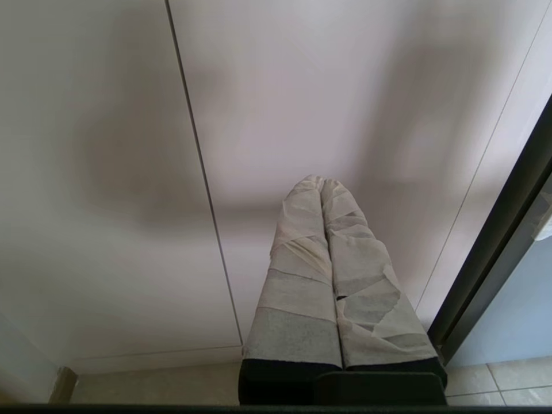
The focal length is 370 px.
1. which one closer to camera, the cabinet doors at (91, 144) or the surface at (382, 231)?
The cabinet doors at (91, 144).
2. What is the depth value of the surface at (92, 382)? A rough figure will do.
108 cm.
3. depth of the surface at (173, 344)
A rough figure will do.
100 cm.
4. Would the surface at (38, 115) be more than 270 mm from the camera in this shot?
Yes.
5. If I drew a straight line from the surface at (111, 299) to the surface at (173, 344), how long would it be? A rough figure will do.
25 cm.
